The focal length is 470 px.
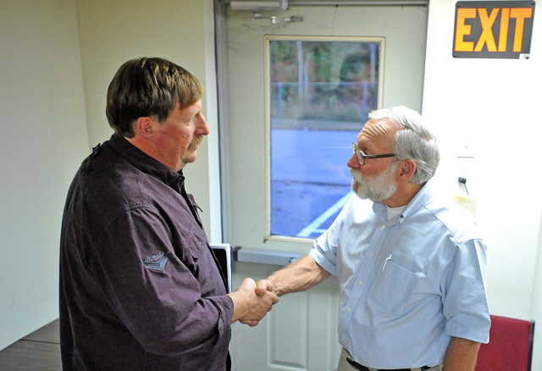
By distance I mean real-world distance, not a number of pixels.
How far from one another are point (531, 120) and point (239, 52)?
4.44 feet

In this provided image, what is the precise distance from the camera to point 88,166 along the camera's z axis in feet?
4.02

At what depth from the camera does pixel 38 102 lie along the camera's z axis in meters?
2.39

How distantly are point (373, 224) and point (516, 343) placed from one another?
3.22 ft

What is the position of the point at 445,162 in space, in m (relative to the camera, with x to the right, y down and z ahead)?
(0.77, -0.10, 2.07)

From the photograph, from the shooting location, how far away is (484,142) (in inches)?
79.1

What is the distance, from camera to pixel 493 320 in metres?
2.02

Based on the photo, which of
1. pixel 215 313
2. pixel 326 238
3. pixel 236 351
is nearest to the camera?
pixel 215 313

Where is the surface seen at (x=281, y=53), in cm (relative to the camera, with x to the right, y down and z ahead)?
(5, -64, 230)

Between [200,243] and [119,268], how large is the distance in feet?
0.94

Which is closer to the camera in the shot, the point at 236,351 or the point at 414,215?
the point at 414,215

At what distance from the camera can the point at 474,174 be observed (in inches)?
80.4

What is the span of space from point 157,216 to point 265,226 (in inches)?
54.2

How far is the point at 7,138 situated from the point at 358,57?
5.67 ft

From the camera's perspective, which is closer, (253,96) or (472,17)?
(472,17)

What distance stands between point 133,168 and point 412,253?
844mm

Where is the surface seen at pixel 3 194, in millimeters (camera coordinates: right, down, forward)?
(-1301, 43, 2295)

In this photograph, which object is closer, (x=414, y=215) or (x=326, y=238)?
(x=414, y=215)

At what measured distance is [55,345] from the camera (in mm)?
2480

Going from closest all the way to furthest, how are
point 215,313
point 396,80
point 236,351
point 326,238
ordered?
point 215,313
point 326,238
point 396,80
point 236,351

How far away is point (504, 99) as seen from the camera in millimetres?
1962

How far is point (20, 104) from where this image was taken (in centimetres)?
231

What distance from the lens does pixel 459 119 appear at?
6.64 feet
